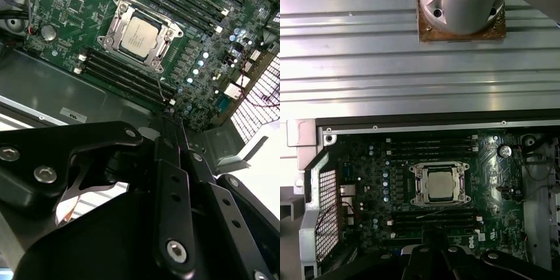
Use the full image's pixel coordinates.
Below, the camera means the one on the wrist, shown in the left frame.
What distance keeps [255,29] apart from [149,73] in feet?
0.506

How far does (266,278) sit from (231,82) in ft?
1.072

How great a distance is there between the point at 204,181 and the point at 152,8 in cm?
29.4

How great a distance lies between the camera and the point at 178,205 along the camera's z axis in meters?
0.079

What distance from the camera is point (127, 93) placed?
0.394 metres

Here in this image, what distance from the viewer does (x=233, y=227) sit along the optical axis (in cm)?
7.9

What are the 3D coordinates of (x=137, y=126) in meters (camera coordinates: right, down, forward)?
(-0.004, -0.018, 0.356)

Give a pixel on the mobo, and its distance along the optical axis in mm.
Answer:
[69,14], 343 mm

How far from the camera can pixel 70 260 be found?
0.060 meters

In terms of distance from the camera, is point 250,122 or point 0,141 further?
point 250,122

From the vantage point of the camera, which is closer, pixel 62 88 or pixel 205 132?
pixel 62 88

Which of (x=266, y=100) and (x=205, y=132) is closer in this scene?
(x=266, y=100)

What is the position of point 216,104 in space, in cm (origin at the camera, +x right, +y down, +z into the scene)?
(11.9, -5.6, 39.7)

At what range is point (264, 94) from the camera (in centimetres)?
30.8

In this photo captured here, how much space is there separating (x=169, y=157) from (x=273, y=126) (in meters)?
0.192

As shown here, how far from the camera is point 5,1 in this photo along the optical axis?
353 millimetres

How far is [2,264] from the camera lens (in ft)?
1.007

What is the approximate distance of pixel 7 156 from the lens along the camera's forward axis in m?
0.074
